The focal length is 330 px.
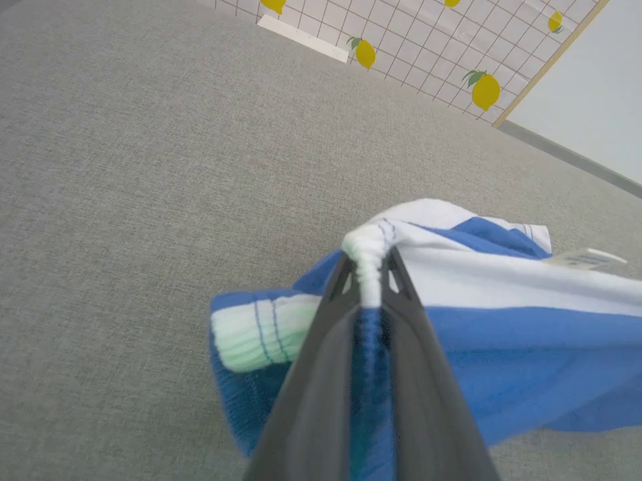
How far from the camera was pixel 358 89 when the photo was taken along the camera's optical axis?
13.05 inches

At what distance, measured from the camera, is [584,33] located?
780 mm

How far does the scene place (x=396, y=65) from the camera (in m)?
0.798

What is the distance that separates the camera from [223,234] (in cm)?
19.8

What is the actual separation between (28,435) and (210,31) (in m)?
0.327

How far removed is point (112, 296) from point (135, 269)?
0.054ft

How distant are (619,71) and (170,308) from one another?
1296 millimetres

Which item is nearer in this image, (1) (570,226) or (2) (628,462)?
(2) (628,462)

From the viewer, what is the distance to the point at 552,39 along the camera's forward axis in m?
0.671

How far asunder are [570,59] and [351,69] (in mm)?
909

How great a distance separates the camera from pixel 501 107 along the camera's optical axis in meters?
0.832

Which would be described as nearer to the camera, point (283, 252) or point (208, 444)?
point (208, 444)

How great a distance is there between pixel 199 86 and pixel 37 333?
19.5 centimetres

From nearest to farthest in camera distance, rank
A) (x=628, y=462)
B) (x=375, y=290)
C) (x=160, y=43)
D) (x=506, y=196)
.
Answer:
(x=375, y=290) < (x=628, y=462) < (x=160, y=43) < (x=506, y=196)

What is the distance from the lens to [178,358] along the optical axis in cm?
16.3

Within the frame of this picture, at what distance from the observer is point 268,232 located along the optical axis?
20.7 cm

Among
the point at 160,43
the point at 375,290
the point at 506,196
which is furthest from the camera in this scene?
the point at 506,196

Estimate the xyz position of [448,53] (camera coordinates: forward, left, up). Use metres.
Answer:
(0.749, -0.312, 0.464)

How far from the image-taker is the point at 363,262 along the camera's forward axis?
0.090m

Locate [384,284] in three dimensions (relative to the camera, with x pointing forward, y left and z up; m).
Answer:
(0.085, -0.017, -0.011)

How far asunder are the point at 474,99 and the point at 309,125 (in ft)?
2.500

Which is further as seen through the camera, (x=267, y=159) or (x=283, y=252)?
(x=267, y=159)

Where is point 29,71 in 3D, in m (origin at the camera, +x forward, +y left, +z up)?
(0.232, 0.202, 0.117)
